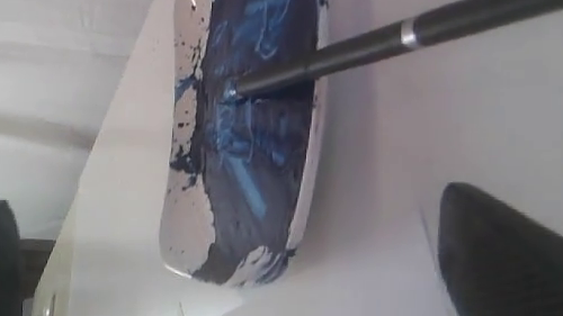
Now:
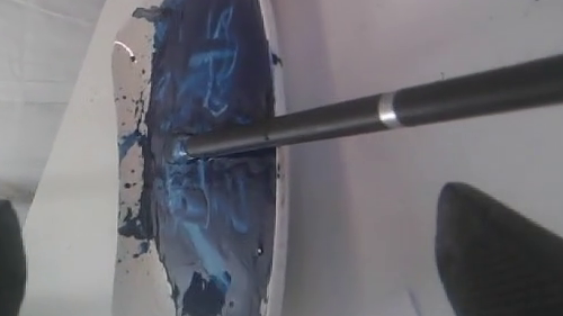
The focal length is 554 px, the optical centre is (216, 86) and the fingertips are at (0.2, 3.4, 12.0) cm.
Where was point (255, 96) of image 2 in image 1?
[302, 38]
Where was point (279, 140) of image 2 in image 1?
[317, 70]
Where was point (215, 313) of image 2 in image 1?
[250, 236]
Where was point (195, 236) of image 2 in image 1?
[238, 170]
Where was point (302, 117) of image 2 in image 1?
[338, 47]
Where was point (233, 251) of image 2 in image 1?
[270, 181]
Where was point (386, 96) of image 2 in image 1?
[409, 20]
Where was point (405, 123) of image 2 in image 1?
[425, 43]
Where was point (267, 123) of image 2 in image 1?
[308, 56]
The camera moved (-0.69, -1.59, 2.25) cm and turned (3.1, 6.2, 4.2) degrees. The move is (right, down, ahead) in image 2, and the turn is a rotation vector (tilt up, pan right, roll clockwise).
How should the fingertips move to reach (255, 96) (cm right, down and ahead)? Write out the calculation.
In image 1: (302, 38)
Lens distortion: small
With the camera's turn undone = (302, 38) rotated by (-3.1, -6.2, -4.2) degrees = (239, 65)
Parallax in y = 65 − 96 = -31 px
Pixels from centre = 65 − 86 = -21 px
Depth = (focal length × move down − pixels from centre × move ahead) ÷ parallax = (554 × (-1.59) − (-21) × 2.25) ÷ (-31) = (-880.86 − (-47.25)) ÷ (-31) = -833.61 ÷ (-31) = 26.9 cm
Right of the camera = (x − centre x) × depth ÷ focal length = (255 − 216) × 26.9 ÷ 554 = 1.9 cm
Down from the camera = (y − centre y) × depth ÷ focal length = (96 − 86) × 26.9 ÷ 554 = 0.5 cm
Offset = (right, down, depth) − fingertips = (1.9, 0.5, 26.9) − (0.2, 3.4, 12.0) = (1.7, -2.9, 14.9) cm
Would closing now pinch that exact spot? no
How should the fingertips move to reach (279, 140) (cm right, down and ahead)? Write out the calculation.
In image 1: (317, 70)
Lens distortion: small
With the camera's turn undone = (317, 70) rotated by (-3.1, -6.2, -4.2) degrees = (256, 95)
Parallax in y = 95 − 140 = -45 px
Pixels from centre = 95 − 86 = 9 px
Depth = (focal length × move down − pixels from centre × move ahead) ÷ parallax = (554 × (-1.59) − 9 × 2.25) ÷ (-45) = (-880.86 − 20.25) ÷ (-45) = -901.11 ÷ (-45) = 20.0 cm
Right of the camera = (x − centre x) × depth ÷ focal length = (279 − 216) × 20.0 ÷ 554 = 2.3 cm
Down from the camera = (y − centre y) × depth ÷ focal length = (140 − 86) × 20.0 ÷ 554 = 1.9 cm
Offset = (right, down, depth) − fingertips = (2.3, 1.9, 20.0) − (0.2, 3.4, 12.0) = (2.1, -1.5, 8.0) cm
Would closing now pinch that exact spot? no
